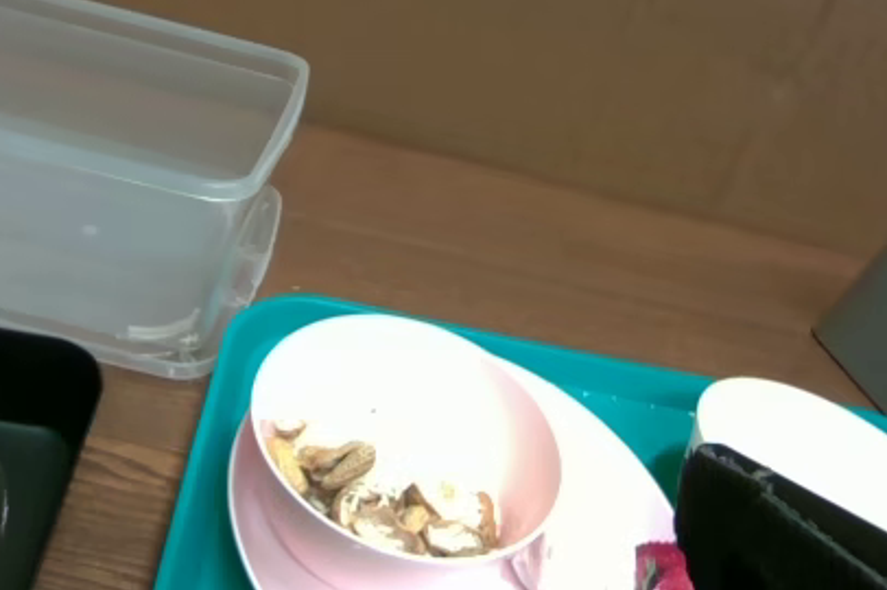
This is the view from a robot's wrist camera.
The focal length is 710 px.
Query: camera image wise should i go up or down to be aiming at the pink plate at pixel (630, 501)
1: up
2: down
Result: 2
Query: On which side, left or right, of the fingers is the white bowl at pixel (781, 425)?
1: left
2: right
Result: 2
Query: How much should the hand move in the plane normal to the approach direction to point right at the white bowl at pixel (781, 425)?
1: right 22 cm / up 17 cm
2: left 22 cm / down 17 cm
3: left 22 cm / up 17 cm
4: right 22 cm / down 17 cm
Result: 4
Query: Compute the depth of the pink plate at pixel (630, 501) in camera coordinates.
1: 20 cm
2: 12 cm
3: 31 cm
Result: 3
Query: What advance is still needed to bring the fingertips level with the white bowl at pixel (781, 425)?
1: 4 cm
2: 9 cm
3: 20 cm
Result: 3
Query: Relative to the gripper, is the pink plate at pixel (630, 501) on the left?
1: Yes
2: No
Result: 2
